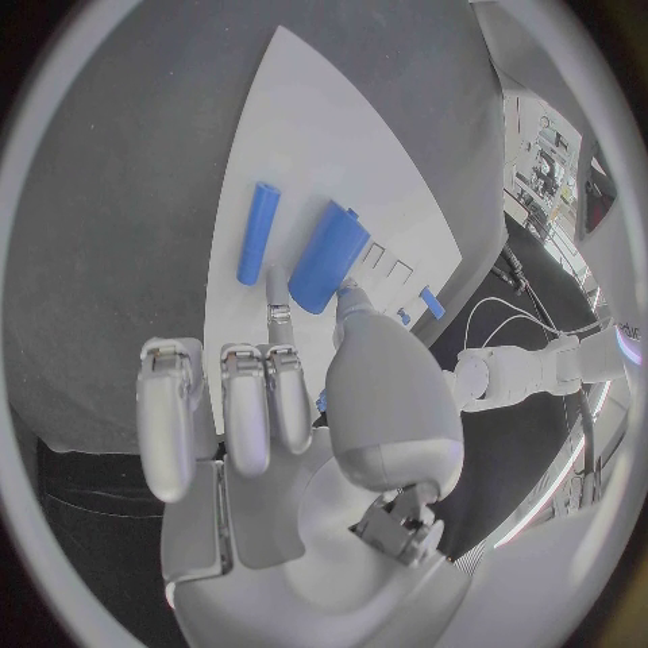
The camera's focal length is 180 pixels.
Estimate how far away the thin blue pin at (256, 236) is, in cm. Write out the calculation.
Actual span ≈ 5.1 cm
Edges: (244, 284), (269, 185)
Span in the image = √((269 - 244)² + (284 - 185)²) = 102 px
Depth = focal length × actual span / span in the image = 180 × 5.1 / 102 = 9.0 cm
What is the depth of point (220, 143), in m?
0.069
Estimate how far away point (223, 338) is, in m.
0.147
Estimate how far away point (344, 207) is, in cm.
12.4
